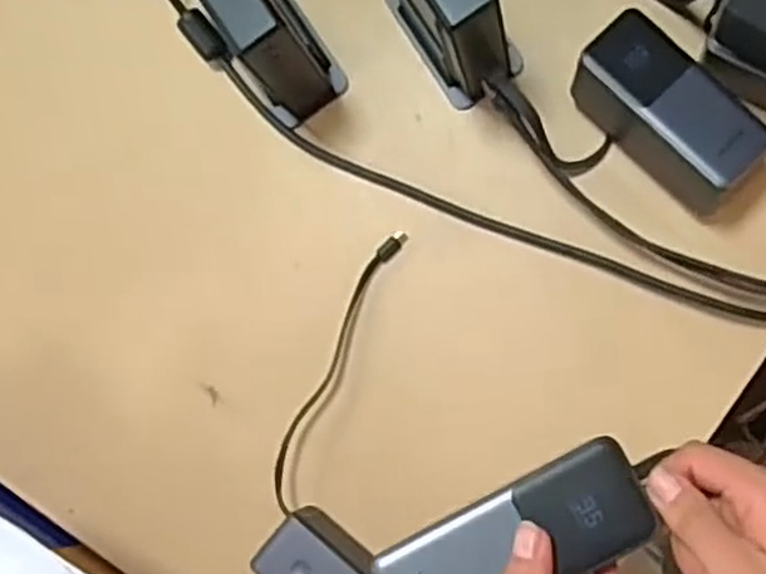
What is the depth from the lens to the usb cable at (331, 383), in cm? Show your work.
Edges: (390, 235), (276, 505)
Physical size parallel to the image plane ≈ 20.5 cm
Size in pixels = √((390 − 276)² + (505 − 235)²) = 293 px
Focal length ≈ 870 px
Depth = focal length × physical size ÷ size in pixels = 870 × 20.5 ÷ 293 = 60.9 cm
